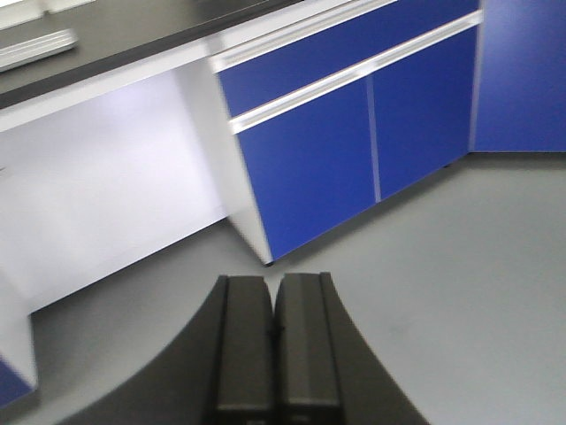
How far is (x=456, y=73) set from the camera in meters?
1.249

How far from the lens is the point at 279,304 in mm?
107

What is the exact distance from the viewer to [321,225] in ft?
4.163

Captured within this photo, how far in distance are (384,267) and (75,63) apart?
35.57 inches

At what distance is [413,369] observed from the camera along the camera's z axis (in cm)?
97.9

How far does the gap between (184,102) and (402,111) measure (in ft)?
2.024

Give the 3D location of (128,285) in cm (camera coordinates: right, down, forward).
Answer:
(-46.0, 29.4, 138.7)

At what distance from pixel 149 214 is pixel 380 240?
716 millimetres

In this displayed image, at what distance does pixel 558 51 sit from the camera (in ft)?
3.923

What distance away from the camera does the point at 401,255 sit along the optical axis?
1.232 meters

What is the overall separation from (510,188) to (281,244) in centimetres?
72.8

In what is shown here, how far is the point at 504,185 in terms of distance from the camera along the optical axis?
4.444 feet

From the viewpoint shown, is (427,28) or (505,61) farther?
(505,61)

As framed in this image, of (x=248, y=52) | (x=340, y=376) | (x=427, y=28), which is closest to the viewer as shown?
(x=340, y=376)

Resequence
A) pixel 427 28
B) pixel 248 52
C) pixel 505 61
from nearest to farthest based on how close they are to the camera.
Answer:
pixel 248 52 → pixel 427 28 → pixel 505 61

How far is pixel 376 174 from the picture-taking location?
1.284 m

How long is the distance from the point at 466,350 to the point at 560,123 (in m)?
0.784

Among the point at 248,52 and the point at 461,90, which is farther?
the point at 461,90

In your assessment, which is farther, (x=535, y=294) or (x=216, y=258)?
(x=216, y=258)

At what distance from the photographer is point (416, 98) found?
1219 millimetres

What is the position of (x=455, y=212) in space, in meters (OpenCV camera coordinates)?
(0.547, 0.057, 1.313)

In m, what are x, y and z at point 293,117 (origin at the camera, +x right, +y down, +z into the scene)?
(0.046, -0.181, 1.037)

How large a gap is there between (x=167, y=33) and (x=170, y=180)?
2.017 ft
